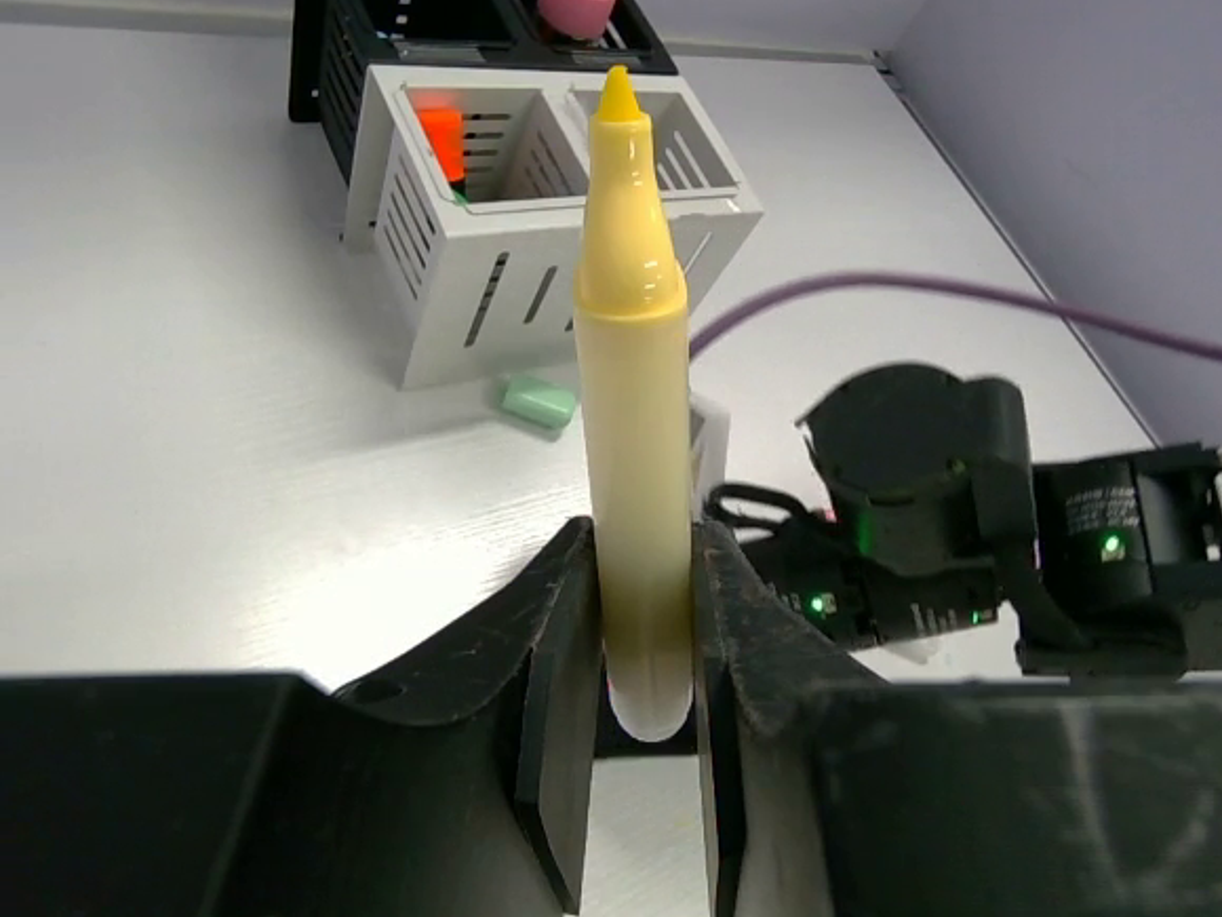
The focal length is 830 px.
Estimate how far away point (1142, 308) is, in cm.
78.7
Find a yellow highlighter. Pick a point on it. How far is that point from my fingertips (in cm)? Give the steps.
Where the fingertips would meet: pixel (648, 536), depth ≈ 14.9 cm
Yellow highlighter: pixel (628, 277), depth ≈ 9.4 cm
Forward = object depth − fingertip depth = 9.4 − 14.9 = -5.5 cm
Right of the fingertips ≈ 0.0 cm
Down from the fingertips ≈ -3.5 cm
Distance = √(forward² + right² + down²) = √((-5.5)² + 0.0² + (-3.5)²) = 6.5 cm
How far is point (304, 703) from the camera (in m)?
0.035
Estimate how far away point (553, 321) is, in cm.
46.0
